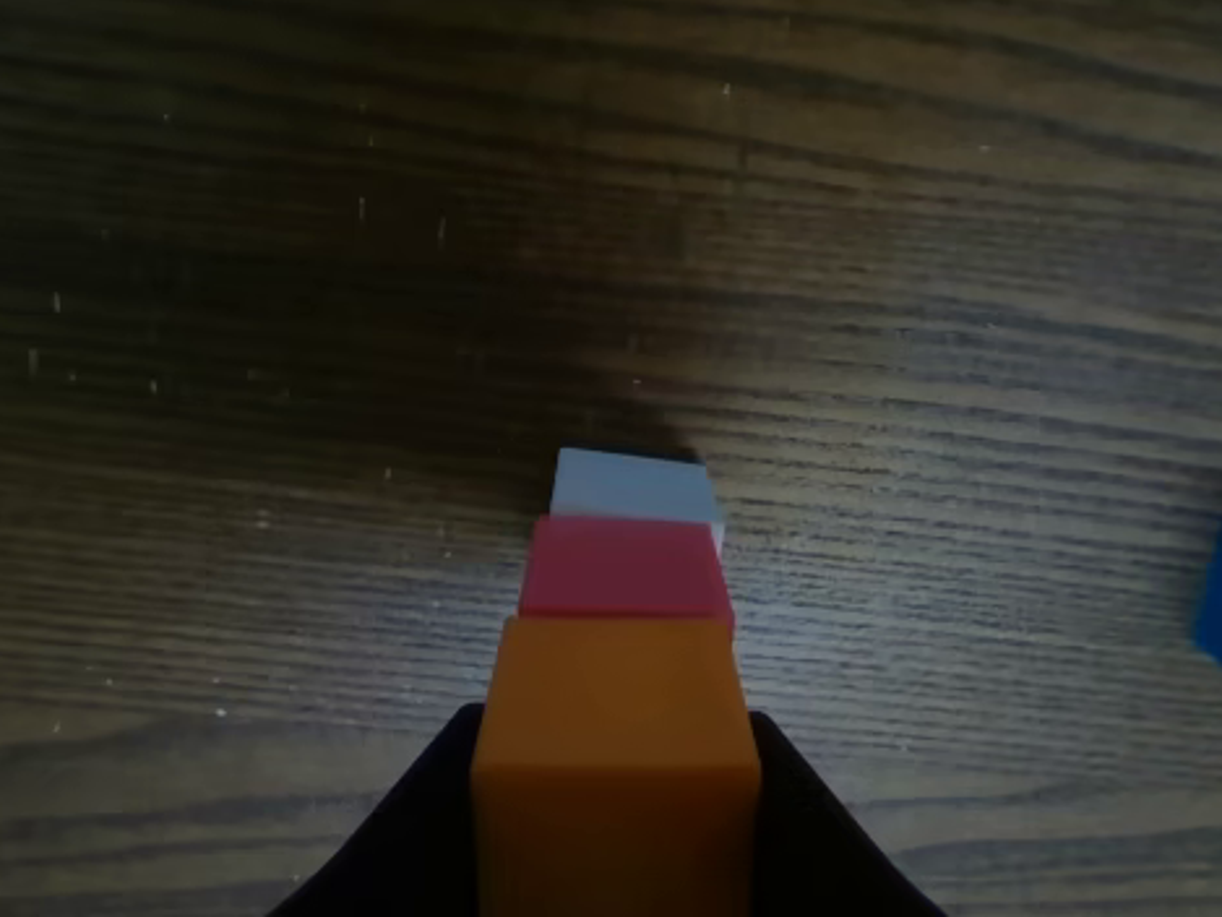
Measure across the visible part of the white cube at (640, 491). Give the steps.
True size ≈ 2.7 cm
Opposite edges: (557, 473), (717, 508)
Size in pixels = √((717 − 557)² + (508 − 473)²) = 164 px
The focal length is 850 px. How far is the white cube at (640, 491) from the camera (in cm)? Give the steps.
Depth = focal length × true size ÷ size in pixels = 850 × 2.7 ÷ 164 = 14.0 cm
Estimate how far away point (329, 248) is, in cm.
13.8
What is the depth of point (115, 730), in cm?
16.6
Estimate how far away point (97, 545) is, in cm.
15.4
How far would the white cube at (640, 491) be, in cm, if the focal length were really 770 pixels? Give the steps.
Depth = focal length × true size ÷ size in pixels = 770 × 2.7 ÷ 164 = 12.7 cm
